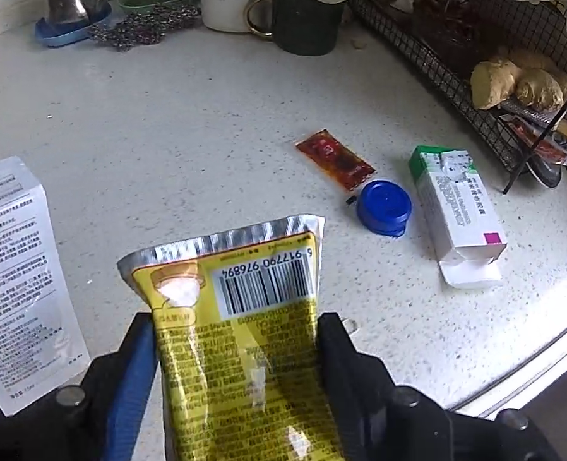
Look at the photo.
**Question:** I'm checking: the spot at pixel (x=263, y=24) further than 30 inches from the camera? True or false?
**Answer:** False.

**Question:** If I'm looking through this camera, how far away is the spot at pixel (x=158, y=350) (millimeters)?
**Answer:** ~102 millimeters.

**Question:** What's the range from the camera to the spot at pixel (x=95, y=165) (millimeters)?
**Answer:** ~315 millimeters.

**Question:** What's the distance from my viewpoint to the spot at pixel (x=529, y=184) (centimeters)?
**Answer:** ~35.7 centimeters.

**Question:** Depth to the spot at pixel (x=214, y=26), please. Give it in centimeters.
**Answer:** ~45.2 centimeters.

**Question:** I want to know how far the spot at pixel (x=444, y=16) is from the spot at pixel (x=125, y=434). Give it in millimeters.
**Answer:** ~511 millimeters.

